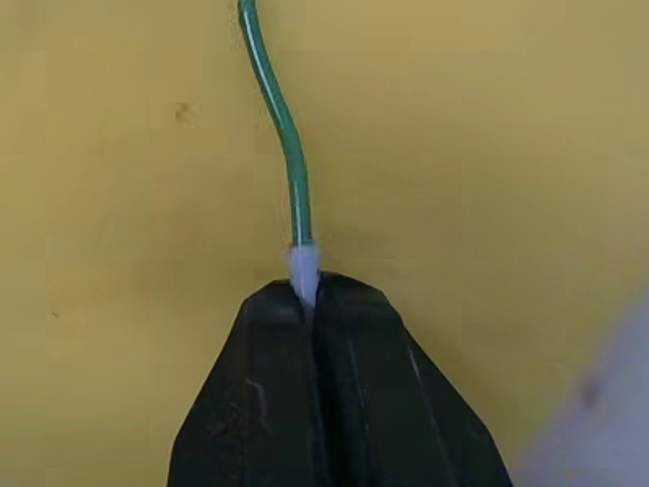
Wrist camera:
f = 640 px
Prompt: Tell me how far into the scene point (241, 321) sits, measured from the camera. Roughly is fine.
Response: Around 82 mm.

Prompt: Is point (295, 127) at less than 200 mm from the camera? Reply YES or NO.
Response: YES.

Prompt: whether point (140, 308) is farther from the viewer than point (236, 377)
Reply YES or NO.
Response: YES.

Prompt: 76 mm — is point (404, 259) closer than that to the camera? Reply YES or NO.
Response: NO.

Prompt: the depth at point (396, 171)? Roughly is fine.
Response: Around 113 mm.

